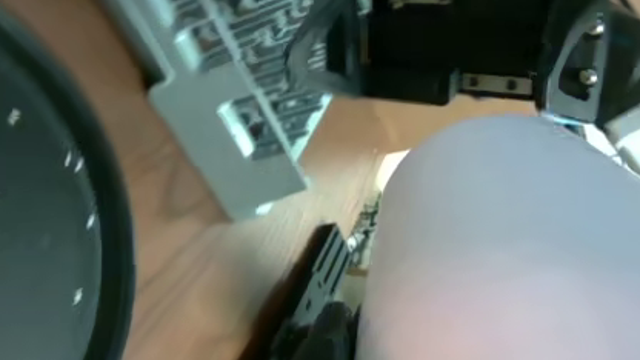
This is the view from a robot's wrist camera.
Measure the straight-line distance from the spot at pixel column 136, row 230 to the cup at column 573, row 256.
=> 416 mm.
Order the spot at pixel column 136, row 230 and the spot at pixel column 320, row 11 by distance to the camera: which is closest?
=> The spot at pixel column 320, row 11.
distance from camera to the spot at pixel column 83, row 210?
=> 384 mm.
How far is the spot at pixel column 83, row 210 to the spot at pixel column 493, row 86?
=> 303 mm.
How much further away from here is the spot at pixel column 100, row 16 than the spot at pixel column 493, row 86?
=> 179 mm.
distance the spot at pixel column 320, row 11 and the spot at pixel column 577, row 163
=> 171 mm.
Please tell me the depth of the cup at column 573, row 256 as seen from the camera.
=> 54 mm.
